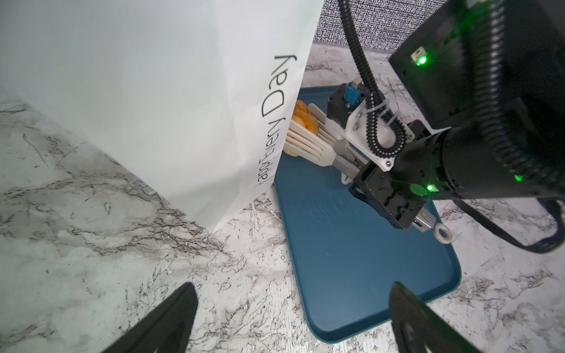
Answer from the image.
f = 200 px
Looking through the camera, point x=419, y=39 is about 0.111 metres away.
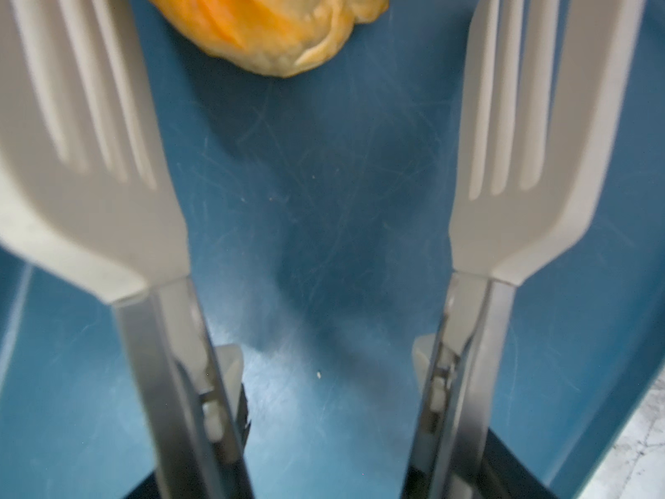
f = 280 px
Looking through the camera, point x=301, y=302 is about 0.111 metres away.
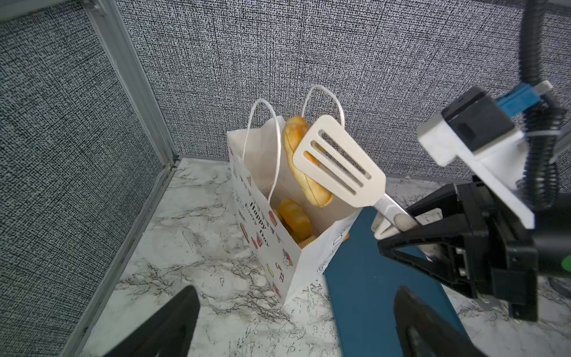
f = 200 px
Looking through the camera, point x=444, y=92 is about 0.529 metres away.
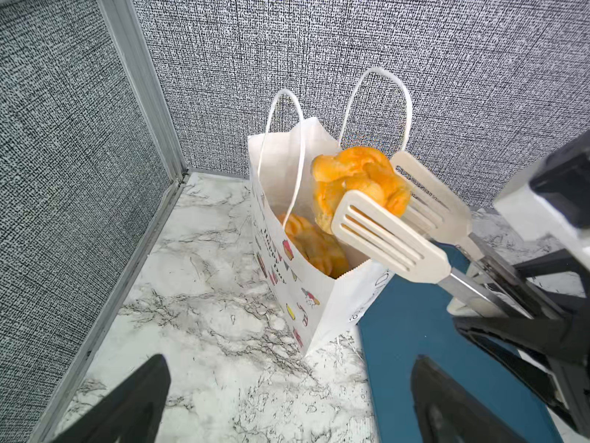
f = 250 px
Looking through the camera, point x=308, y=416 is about 0.369 metres away.
